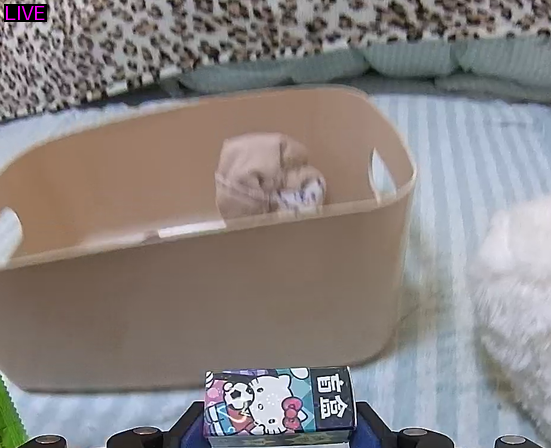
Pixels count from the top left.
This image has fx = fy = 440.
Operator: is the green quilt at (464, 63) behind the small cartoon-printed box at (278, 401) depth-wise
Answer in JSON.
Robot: {"result": true}
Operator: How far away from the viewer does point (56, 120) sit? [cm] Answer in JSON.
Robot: {"result_cm": 70.9}
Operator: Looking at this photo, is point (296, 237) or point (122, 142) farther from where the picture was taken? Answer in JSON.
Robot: {"result": "point (122, 142)"}
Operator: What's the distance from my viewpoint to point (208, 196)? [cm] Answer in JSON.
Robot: {"result_cm": 38.2}
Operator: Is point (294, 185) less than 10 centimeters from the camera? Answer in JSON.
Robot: {"result": false}
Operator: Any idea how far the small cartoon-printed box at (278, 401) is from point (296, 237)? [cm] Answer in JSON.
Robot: {"result_cm": 8.0}
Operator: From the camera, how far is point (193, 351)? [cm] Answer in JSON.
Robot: {"result_cm": 22.5}
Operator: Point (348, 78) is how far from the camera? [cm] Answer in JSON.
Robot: {"result_cm": 70.2}
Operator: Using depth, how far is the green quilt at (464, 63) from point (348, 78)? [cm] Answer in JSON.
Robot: {"result_cm": 18.8}
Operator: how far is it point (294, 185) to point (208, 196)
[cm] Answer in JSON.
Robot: {"result_cm": 8.6}
